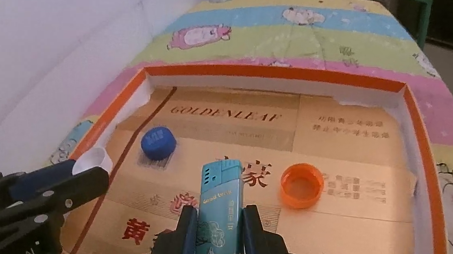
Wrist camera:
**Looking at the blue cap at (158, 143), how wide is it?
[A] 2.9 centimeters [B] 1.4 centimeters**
[A]

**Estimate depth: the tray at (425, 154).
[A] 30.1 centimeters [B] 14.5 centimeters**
[B]

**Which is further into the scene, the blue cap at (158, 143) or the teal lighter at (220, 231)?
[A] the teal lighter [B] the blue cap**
[B]

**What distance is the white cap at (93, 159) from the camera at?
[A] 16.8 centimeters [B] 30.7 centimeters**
[A]

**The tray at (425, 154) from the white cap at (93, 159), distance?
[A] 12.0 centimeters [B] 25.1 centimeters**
[B]

